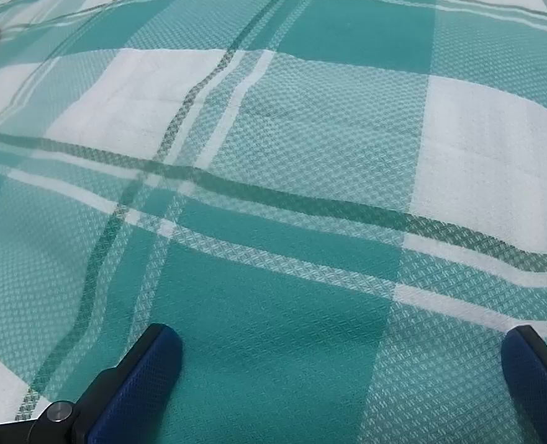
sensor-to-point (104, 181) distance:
14 cm.
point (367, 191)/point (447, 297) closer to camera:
Point (447, 297).
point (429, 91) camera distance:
14 cm.
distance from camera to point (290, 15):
19 cm.
